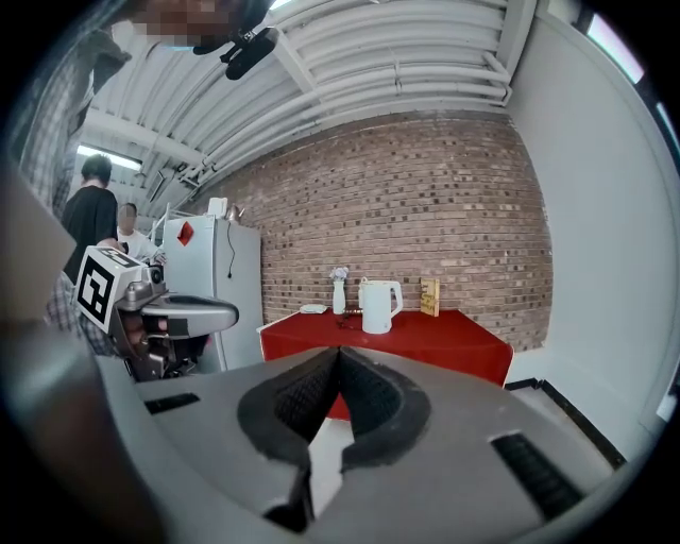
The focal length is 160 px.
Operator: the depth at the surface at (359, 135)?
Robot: Maybe 122.1 cm.
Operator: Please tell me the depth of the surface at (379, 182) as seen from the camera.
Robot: It's about 117.7 cm away.
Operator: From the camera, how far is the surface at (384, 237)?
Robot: It's about 117.9 cm away.
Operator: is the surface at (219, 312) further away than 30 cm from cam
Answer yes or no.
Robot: No
